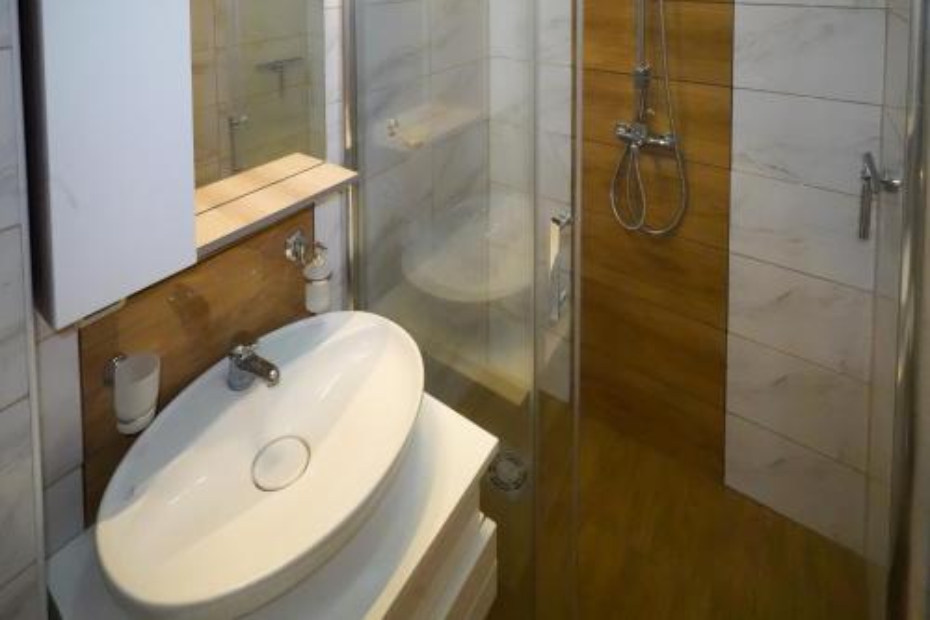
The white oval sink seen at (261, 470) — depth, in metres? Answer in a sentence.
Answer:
The white oval sink seen at (261, 470) lies at roughly 1.21 metres from the camera.
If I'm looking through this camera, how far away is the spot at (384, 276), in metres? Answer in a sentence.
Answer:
The spot at (384, 276) lies at roughly 1.72 metres from the camera.
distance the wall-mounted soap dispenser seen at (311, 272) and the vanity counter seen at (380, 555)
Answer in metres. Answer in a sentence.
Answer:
The direct distance between the wall-mounted soap dispenser seen at (311, 272) and the vanity counter seen at (380, 555) works out to 0.52 metres.
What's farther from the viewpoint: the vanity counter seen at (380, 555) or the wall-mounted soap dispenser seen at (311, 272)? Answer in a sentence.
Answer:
Of the vanity counter seen at (380, 555) and the wall-mounted soap dispenser seen at (311, 272), the one sitting further away is the wall-mounted soap dispenser.
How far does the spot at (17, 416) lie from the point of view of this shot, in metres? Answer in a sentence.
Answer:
The spot at (17, 416) sits 0.97 metres from the camera.
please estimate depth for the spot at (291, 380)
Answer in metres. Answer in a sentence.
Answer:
The depth of the spot at (291, 380) is 1.33 metres.
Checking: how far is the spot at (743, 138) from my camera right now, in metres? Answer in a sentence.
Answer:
From the viewpoint of this photo, the spot at (743, 138) is 1.83 metres away.
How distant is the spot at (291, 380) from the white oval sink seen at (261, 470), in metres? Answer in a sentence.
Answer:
Measured in 3D, the distance from the white oval sink seen at (261, 470) to the spot at (291, 380) is 0.17 metres.
